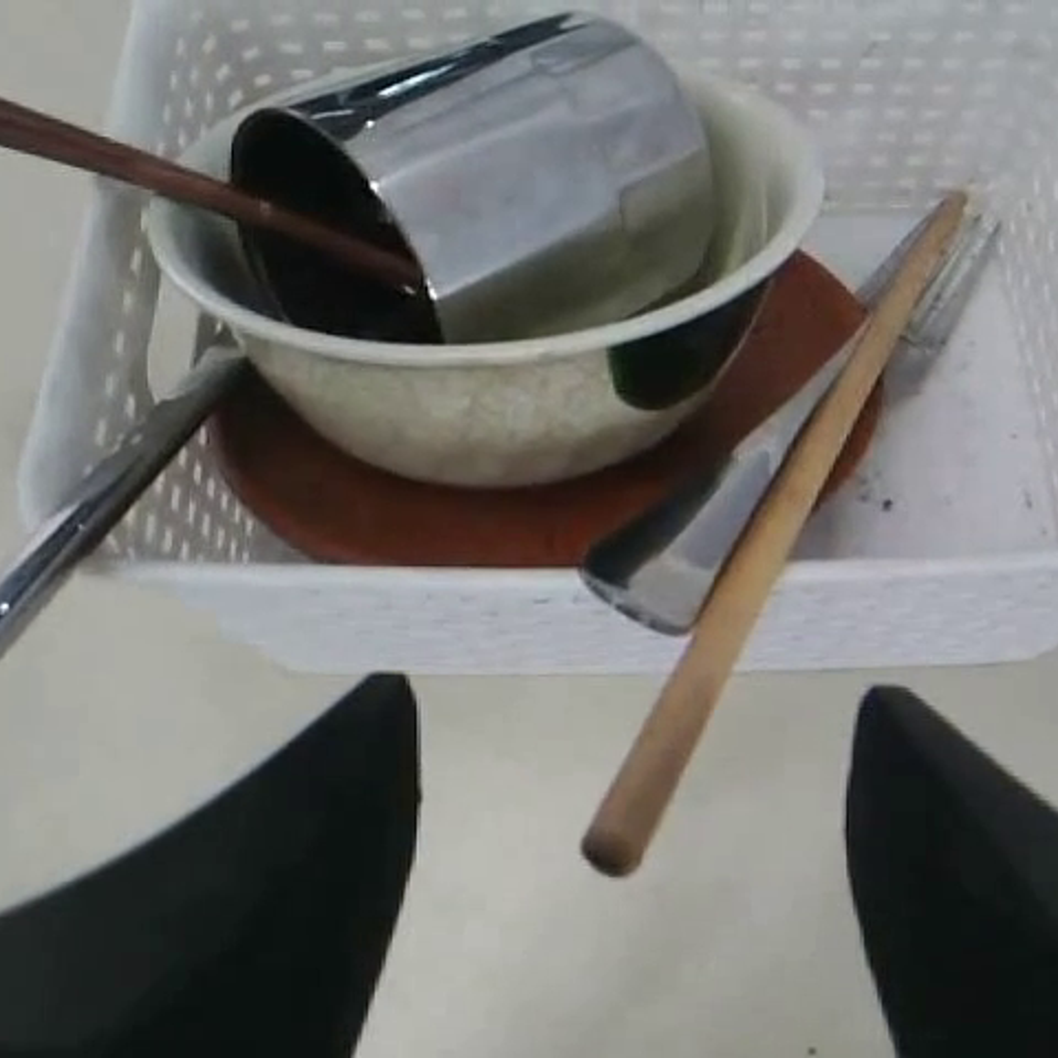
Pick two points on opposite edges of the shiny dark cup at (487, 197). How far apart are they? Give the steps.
True size ≈ 9.3 cm
Endpoints: (254, 270), (703, 131)
Size in the image = √((703 - 254)² + (270 - 131)²) = 470 px
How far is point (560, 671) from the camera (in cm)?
25.1
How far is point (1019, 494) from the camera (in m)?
0.271
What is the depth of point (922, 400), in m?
0.284
